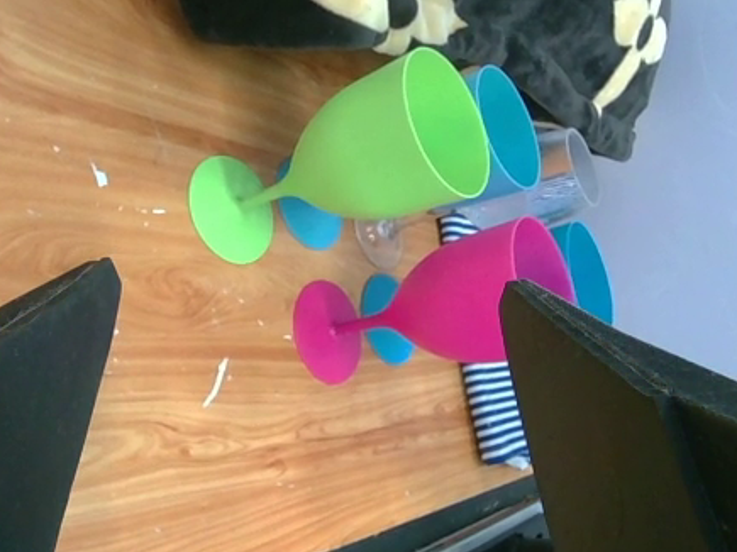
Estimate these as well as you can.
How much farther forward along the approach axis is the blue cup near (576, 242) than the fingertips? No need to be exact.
about 21 cm
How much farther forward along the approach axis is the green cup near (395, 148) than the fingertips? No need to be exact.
about 14 cm
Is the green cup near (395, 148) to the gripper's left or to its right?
right
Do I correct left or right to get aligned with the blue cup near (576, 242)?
right
